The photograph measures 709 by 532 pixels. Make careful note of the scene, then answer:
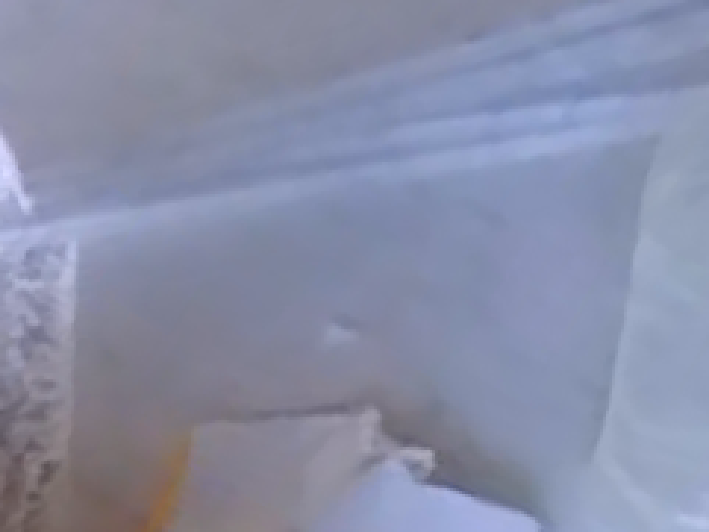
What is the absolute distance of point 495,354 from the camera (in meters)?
0.649

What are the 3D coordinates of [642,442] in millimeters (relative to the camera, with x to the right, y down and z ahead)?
(92, 57, 561)

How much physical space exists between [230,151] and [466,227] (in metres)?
0.104

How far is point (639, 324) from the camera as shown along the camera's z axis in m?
0.517

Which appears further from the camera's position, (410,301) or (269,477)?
(410,301)

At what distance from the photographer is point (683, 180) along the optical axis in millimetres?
521

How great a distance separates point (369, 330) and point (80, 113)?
13.6 centimetres

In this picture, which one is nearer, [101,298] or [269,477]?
[269,477]

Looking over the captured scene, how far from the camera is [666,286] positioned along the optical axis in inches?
19.63

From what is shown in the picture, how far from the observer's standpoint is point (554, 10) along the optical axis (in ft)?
2.328

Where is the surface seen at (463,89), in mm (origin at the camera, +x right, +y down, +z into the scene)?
(43, -70, 706)

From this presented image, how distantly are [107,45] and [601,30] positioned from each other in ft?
0.646

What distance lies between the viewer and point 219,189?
0.686 meters

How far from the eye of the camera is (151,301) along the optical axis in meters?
0.664

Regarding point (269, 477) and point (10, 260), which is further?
point (10, 260)

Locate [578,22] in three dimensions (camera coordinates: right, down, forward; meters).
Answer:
(0.088, -0.096, 0.702)

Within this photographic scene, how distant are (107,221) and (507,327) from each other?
0.161 meters

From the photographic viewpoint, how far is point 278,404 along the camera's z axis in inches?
24.19

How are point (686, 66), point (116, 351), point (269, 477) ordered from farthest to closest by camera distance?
1. point (686, 66)
2. point (116, 351)
3. point (269, 477)

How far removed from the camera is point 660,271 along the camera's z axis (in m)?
0.498

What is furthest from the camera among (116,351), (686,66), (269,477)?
(686,66)

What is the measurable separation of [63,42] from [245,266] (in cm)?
11.5

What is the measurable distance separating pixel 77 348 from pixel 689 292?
9.96 inches
